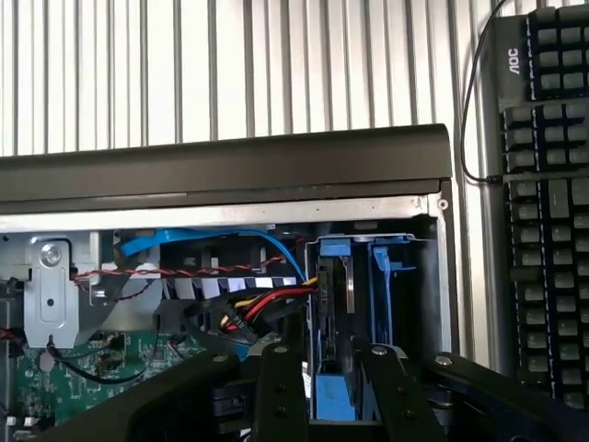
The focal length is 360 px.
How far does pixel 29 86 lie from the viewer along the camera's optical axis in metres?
0.422

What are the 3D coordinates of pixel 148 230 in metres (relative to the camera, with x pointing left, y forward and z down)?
(0.085, 0.211, 0.003)

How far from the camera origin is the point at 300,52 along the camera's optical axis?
375mm

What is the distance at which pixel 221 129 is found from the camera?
0.386m

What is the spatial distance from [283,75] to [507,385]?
355 millimetres

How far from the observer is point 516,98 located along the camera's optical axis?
0.315m

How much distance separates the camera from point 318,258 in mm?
205

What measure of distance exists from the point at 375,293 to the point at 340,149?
0.100 metres

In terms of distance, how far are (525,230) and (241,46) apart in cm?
32.8

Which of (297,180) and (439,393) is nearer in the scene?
(439,393)

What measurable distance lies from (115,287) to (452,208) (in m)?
0.205

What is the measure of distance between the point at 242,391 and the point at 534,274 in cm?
29.8

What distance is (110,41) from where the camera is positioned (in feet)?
1.343

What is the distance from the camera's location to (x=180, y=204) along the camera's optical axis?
20.0cm

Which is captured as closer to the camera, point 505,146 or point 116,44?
point 505,146

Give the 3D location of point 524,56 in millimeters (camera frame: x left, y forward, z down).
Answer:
(-202, 315, -148)

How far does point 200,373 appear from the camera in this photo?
0.093 metres

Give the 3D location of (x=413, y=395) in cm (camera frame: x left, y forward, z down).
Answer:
(-2.7, 8.2, 3.9)

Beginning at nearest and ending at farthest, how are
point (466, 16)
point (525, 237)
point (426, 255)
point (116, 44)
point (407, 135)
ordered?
point (407, 135) → point (426, 255) → point (525, 237) → point (466, 16) → point (116, 44)

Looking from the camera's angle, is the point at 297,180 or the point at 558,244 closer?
the point at 297,180

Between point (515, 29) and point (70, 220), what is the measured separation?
38.6cm

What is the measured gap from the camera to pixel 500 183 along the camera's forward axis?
32.7 cm

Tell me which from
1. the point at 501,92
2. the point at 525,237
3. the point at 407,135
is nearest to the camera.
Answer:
the point at 407,135
